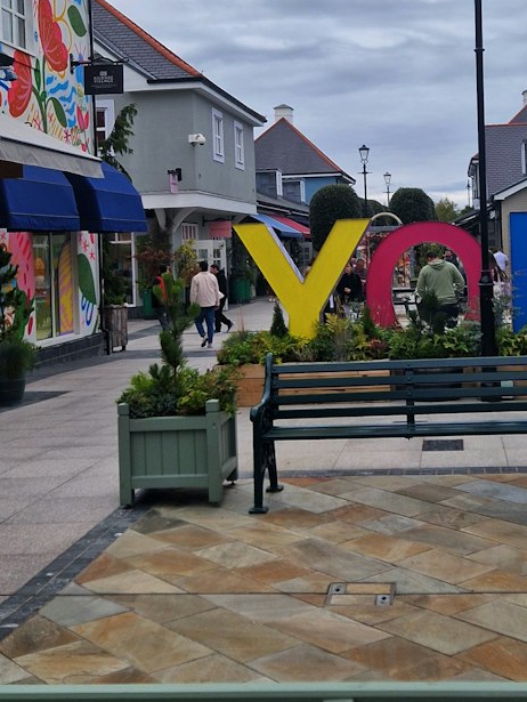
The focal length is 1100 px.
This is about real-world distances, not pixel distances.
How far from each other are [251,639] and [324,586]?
2.73 feet

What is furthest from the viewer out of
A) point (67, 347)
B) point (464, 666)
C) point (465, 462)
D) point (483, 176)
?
point (67, 347)

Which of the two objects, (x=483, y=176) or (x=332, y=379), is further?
(x=483, y=176)

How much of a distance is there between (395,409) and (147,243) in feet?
75.8

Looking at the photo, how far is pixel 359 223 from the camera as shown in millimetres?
12485

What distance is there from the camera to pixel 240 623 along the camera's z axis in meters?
5.35

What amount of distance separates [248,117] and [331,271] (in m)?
24.6

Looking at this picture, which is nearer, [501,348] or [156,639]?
[156,639]

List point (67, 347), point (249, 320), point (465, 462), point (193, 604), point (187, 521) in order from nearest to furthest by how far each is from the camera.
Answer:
point (193, 604)
point (187, 521)
point (465, 462)
point (67, 347)
point (249, 320)

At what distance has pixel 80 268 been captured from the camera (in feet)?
63.5

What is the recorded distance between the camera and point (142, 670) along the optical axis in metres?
4.88

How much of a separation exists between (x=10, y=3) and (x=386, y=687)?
15543mm

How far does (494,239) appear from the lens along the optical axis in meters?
46.0

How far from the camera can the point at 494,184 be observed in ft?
164

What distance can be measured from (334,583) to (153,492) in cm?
274

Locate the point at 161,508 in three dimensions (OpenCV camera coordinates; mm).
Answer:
(-694, 1075, 7904)

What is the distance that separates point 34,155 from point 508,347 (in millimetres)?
5547

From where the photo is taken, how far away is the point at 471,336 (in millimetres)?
12363

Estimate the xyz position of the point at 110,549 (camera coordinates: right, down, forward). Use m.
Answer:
(-0.90, 1.17, 6.88)

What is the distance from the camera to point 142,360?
19.2 metres

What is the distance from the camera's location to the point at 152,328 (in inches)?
1086

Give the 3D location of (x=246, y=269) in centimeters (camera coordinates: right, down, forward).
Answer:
(-52, -261, 3545)
